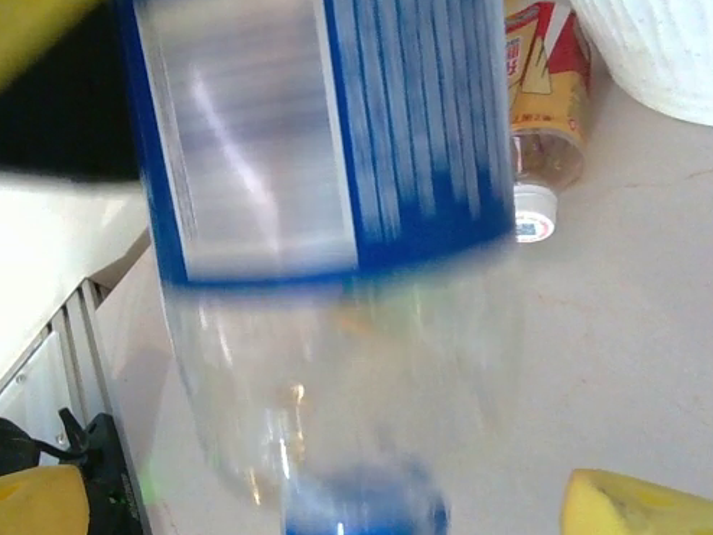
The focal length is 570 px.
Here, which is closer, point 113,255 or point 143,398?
point 143,398

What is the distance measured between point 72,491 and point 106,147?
63 mm

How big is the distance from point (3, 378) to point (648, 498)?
74.7 centimetres

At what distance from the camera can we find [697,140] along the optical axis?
29.8 centimetres

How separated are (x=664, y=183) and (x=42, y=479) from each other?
12.00 inches

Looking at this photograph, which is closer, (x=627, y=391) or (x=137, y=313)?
(x=627, y=391)

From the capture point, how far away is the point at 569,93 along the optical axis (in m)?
0.302

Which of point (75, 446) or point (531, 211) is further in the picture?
point (75, 446)

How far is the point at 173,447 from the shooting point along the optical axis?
16.50 inches

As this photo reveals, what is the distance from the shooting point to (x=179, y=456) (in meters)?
0.409

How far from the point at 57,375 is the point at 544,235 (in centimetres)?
51.9

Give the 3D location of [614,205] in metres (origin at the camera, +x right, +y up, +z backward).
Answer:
(0.134, 0.032, -0.307)

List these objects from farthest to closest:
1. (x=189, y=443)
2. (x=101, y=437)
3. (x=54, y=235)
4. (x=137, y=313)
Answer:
(x=54, y=235), (x=137, y=313), (x=101, y=437), (x=189, y=443)

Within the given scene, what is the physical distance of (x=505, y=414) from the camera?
0.286m

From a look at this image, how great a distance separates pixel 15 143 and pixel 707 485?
0.853ft

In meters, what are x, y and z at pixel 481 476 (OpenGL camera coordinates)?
(0.061, -0.103, -0.278)

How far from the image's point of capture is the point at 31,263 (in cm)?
60.3

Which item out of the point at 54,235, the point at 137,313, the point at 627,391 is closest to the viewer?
the point at 627,391

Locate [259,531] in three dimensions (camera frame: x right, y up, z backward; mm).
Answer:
(-60, -162, -337)

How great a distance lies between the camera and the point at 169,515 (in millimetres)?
387

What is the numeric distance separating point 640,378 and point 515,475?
0.071m

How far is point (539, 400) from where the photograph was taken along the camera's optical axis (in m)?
0.280

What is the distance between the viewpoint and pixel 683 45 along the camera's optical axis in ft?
0.833
